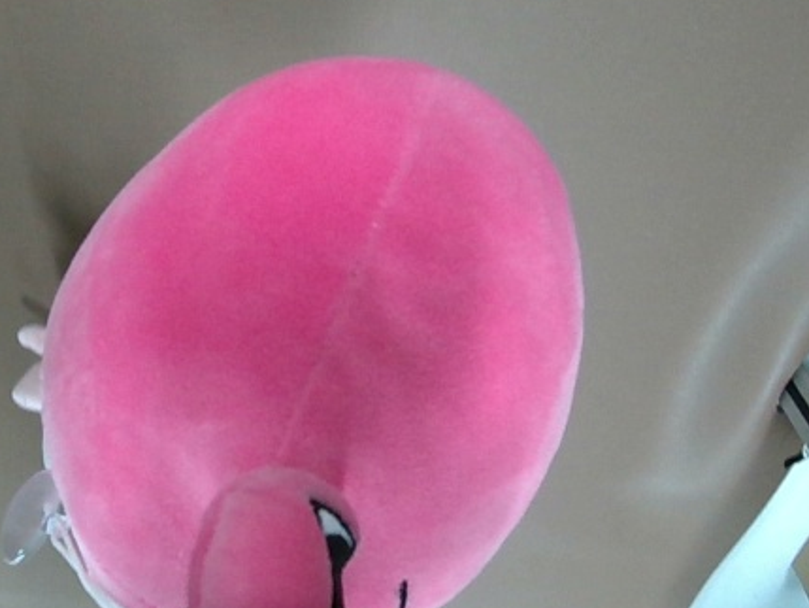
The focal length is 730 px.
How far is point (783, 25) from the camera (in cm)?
40.6
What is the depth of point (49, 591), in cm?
83.9
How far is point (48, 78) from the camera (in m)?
0.450
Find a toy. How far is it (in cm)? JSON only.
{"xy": [315, 329], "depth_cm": 16.0}
